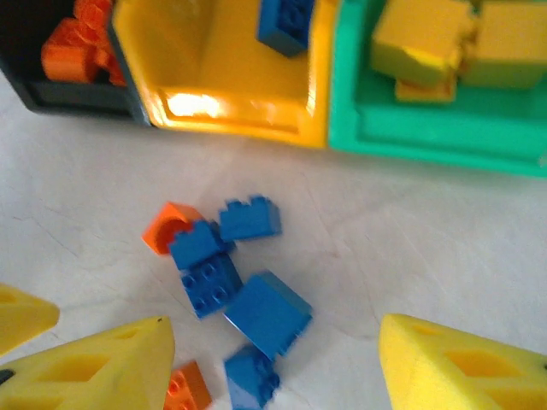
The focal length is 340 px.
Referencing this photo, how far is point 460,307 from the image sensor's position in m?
0.194

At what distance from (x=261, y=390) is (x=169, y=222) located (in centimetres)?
11.8

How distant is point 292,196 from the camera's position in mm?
230

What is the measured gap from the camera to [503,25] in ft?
0.562

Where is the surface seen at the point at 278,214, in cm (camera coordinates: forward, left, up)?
(22.5, -0.6, -0.6)

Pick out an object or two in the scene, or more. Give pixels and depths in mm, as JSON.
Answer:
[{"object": "yellow bin", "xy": [222, 77], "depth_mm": 247}, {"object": "green bin", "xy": [444, 128], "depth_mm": 166}, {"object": "black bin", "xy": [51, 94], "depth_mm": 250}, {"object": "blue brick", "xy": [286, 21], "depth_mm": 208}]

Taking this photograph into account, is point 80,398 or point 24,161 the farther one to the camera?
point 24,161

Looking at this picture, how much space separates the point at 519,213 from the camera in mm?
191

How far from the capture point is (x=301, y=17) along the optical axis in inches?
8.44

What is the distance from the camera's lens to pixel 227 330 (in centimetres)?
23.3

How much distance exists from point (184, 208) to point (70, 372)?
16.3 cm

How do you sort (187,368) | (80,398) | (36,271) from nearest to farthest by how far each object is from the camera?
(80,398), (187,368), (36,271)

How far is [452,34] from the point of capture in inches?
6.46

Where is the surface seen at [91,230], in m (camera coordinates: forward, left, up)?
(0.274, 0.146, -0.020)

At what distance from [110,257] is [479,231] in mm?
261

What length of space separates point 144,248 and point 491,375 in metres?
0.237

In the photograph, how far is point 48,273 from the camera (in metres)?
0.282

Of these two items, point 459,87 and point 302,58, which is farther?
point 302,58
